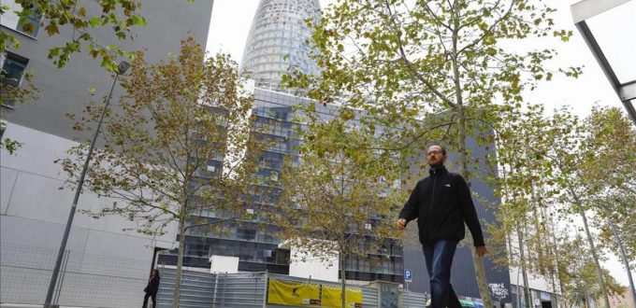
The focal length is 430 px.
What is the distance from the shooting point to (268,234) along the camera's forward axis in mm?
69438

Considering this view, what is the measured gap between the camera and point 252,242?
71.8 m

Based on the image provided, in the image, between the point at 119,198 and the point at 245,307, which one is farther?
the point at 245,307

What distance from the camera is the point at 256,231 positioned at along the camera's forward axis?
73.3 meters

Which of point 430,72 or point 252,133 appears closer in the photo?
point 430,72

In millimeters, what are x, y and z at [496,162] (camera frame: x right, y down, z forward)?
(4579, 228, 10953)

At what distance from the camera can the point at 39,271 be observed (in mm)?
14688

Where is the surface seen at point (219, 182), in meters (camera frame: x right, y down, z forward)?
(-3.85, 1.11, 16.61)

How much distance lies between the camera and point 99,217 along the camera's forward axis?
17188 mm

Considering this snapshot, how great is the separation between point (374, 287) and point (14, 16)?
2170 centimetres

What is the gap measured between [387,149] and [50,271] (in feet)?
41.3

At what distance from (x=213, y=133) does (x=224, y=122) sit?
773 mm

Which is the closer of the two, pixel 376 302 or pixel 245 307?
pixel 245 307

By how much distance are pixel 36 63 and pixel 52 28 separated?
12.0 metres

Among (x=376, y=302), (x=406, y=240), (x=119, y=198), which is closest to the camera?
(x=119, y=198)

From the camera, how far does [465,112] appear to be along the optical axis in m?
11.1

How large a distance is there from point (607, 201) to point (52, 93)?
25.5 m

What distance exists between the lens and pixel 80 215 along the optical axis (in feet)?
54.8

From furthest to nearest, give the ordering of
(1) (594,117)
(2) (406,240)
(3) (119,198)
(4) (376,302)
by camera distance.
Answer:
(2) (406,240), (4) (376,302), (1) (594,117), (3) (119,198)

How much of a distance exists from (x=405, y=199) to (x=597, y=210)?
954 cm

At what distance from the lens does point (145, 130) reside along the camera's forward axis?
687 inches

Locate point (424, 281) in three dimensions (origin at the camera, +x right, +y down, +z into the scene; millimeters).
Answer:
(13497, 16232, 54188)

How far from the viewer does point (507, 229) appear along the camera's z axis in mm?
33750
